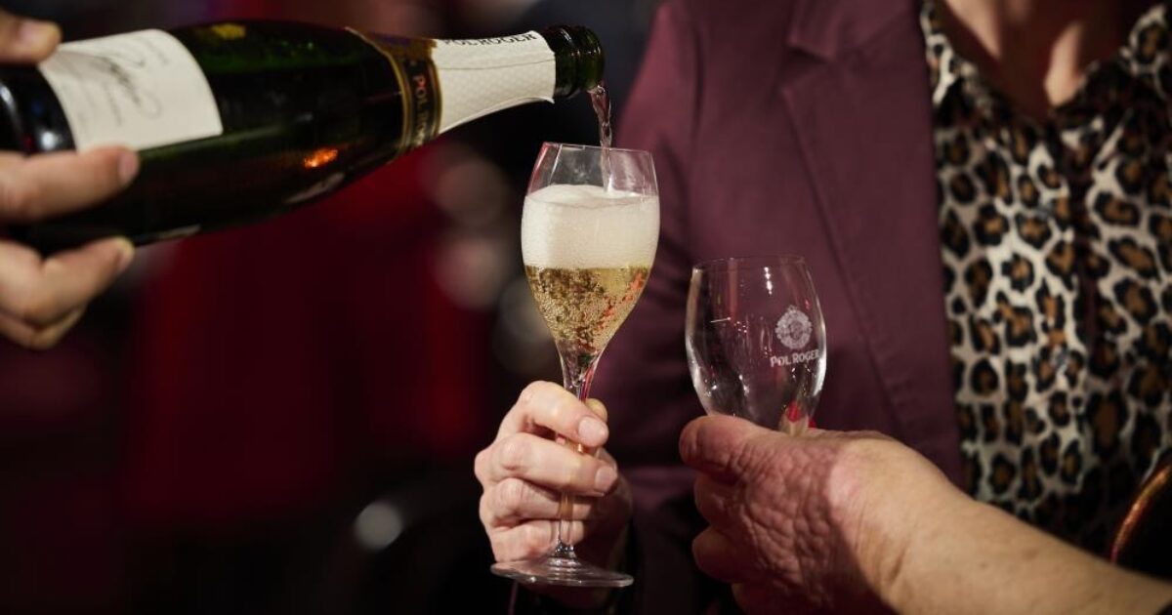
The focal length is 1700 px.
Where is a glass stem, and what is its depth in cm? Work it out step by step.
Location: (580, 390)
Edge pixels: (564, 556), (580, 355)
Size in pixels = sqrt((580 - 564)^2 + (556 - 355)^2) = 202 px
True size: about 10.2 cm
Distance = focal length * true size / size in pixels = 1700 * 10.2 / 202 = 85.8 cm
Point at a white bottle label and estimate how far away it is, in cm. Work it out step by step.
Location: (131, 92)
Edge pixels: (42, 72), (218, 107)
Size in pixels = sqrt((218 - 42)^2 + (107 - 72)^2) = 179 px
True size: about 7.2 cm
Distance = focal length * true size / size in pixels = 1700 * 7.2 / 179 = 68.4 cm
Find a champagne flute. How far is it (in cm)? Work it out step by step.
Location: (584, 291)
Edge pixels: (559, 582), (598, 150)
Size in pixels = sqrt((598 - 559)^2 + (582 - 150)^2) = 434 px
True size: about 21.1 cm
Distance = focal length * true size / size in pixels = 1700 * 21.1 / 434 = 82.6 cm
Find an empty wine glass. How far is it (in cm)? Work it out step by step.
Location: (757, 340)
Edge pixels: (736, 258), (778, 429)
Size in pixels = sqrt((778 - 736)^2 + (429 - 258)^2) = 176 px
True size: about 8.2 cm
Distance = focal length * true size / size in pixels = 1700 * 8.2 / 176 = 79.2 cm
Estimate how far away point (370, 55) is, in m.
0.808
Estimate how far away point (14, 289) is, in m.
0.632
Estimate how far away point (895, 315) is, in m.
1.025
